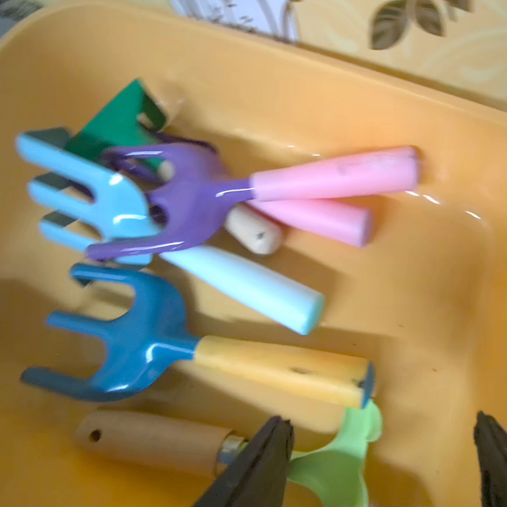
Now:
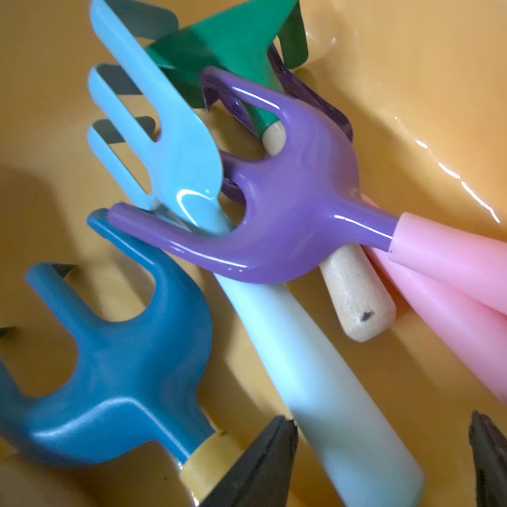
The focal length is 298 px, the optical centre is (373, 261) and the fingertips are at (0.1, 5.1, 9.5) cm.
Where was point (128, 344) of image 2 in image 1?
[134, 320]
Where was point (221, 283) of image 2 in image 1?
[171, 258]
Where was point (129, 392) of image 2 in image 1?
[150, 341]
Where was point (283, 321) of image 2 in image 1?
[217, 260]
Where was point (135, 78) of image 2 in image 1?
[66, 174]
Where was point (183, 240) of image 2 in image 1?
[138, 244]
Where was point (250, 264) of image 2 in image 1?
[183, 239]
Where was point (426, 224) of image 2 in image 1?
[262, 170]
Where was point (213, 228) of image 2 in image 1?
[152, 233]
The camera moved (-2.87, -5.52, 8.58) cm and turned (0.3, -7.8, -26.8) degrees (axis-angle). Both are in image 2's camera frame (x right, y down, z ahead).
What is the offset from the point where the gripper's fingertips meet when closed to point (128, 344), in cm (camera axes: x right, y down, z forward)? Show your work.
In image 1: (134, 320)
Lens distortion: small
Corrected for the turn = (134, 320) rotated by (-0.3, 7.8, 26.8) degrees = (192, 221)
Disparity in y = 221 - 344 = -123 px
Pixels from centre = 221 - 261 = -40 px
Depth = (focal length × move down - pixels from centre × move ahead) / disparity = (298 × (-5.52) - (-40) × 8.58) / (-123) = (-1644.96 - (-343.2)) / (-123) = -1301.76 / (-123) = 10.6 cm
Right of the camera ≈ -8.8 cm
Down from the camera ≈ 2.7 cm
From the fingertips = (right, down, depth) - fingertips = (-8.8, 2.7, 10.6) - (0.1, 5.1, 9.5) = (-8.9, -2.4, 1.1) cm
Would closing now pinch that exact spot? no
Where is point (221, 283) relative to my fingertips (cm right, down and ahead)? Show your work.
In image 1: (171, 258)
Lens distortion: small
Corrected for the turn = (171, 258) rotated by (-0.3, 7.8, 26.8) degrees = (245, 185)
Disparity in y = 185 - 283 = -98 px
Pixels from centre = 185 - 261 = -76 px
Depth = (focal length × move down - pixels from centre × move ahead) / disparity = (298 × (-5.52) - (-76) × 8.58) / (-98) = (-1644.96 - (-652.08)) / (-98) = -992.88 / (-98) = 10.1 cm
Right of the camera = (x - centre x) × depth / focal length = (221 - 373) × 10.1 / 298 = -5.2 cm
Down from the camera = (y - centre y) × depth / focal length = (283 - 261) × 10.1 / 298 = 0.7 cm
From the fingertips = (right, down, depth) - fingertips = (-5.2, 0.7, 10.1) - (0.1, 5.1, 9.5) = (-5.3, -4.4, 0.6) cm
Would closing now pinch that exact spot? no
